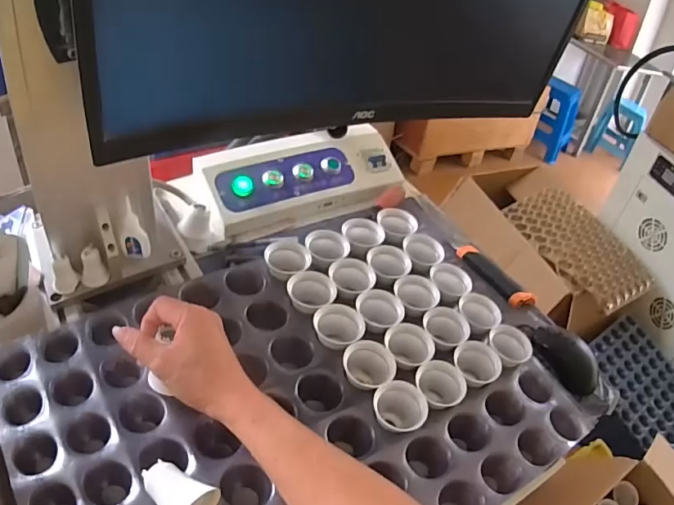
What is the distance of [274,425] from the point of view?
0.362 metres

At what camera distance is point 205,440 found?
410 mm

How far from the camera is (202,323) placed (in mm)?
409

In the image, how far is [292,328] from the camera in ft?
1.704

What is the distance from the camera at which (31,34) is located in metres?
0.342

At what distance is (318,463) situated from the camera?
0.345m

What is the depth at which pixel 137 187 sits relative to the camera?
0.511m

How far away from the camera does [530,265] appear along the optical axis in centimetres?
151.0

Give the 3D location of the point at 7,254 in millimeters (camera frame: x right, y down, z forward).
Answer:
(-357, -14, 467)

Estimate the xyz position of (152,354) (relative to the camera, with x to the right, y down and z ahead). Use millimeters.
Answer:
(-153, 81, 390)

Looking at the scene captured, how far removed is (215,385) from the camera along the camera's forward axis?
384 millimetres
